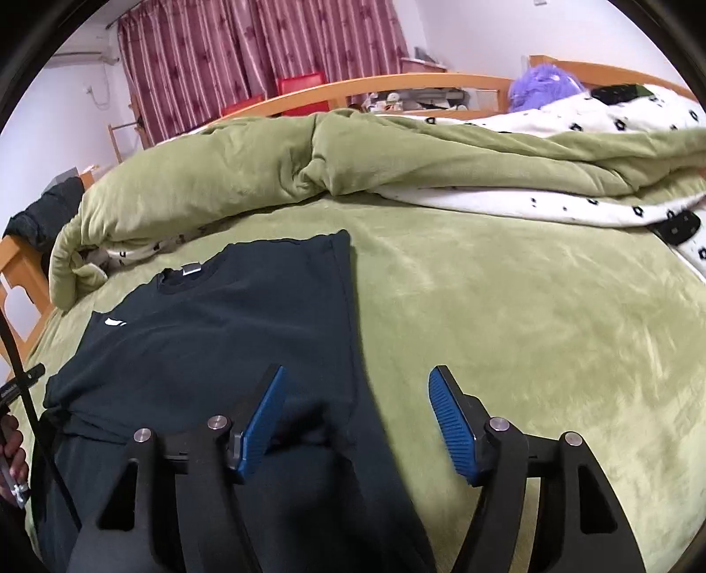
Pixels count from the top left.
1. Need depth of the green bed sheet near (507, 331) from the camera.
206 millimetres
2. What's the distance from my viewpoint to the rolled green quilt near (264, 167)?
461 millimetres
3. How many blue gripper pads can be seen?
Two blue pads
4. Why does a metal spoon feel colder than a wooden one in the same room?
Metal conducts heat away from your hand faster than wood does.
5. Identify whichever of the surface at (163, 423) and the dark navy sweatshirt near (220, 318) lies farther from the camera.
the dark navy sweatshirt near (220, 318)
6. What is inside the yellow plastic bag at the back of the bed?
The plastic bag at the back of the bed is purple, not yellow, and its contents can't be made out.
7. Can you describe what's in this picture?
A dark long garment lies spread on a bed with green bedding, with a two-fingered gripper in front and patterned curtains in the background.
